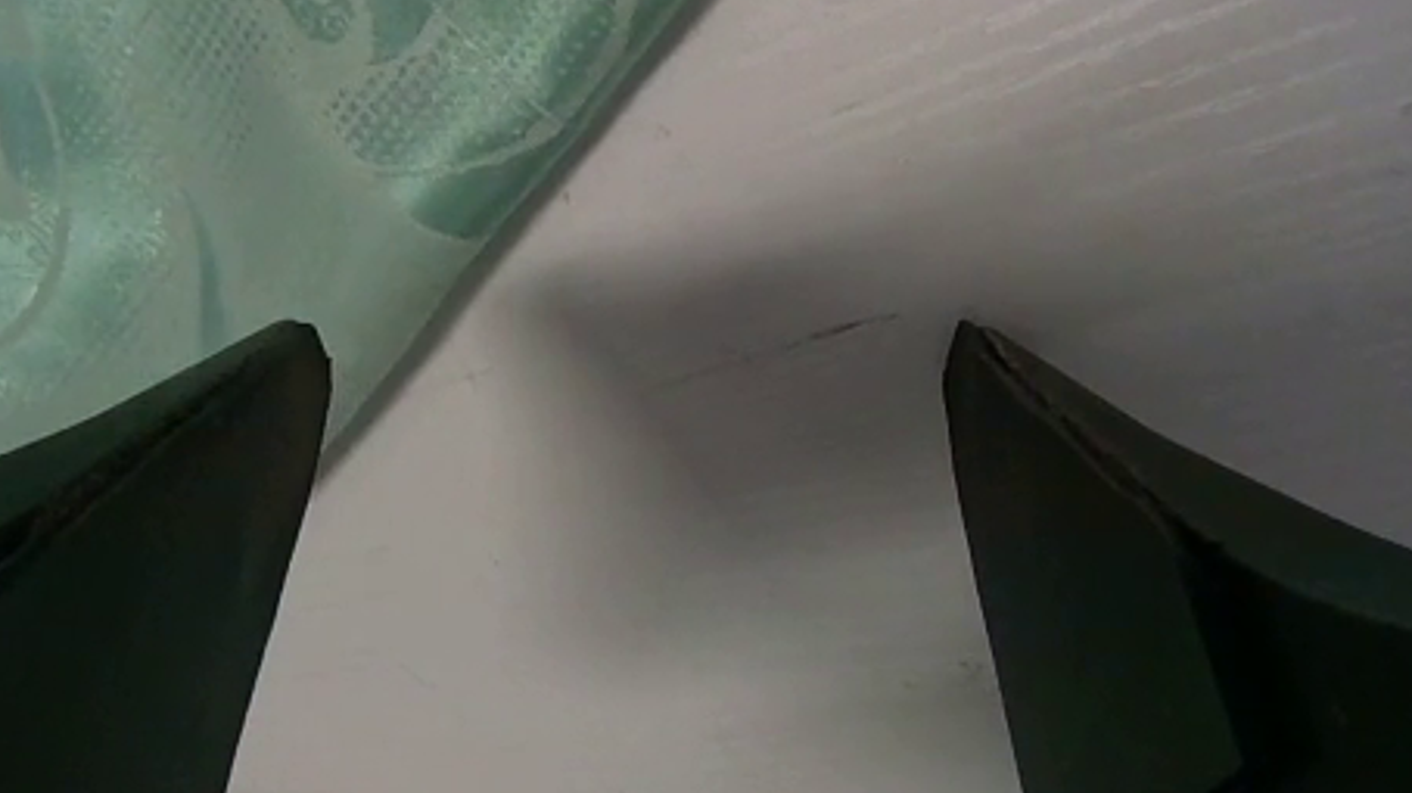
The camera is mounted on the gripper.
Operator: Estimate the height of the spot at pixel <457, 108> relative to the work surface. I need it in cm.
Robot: Roughly 0.0 cm
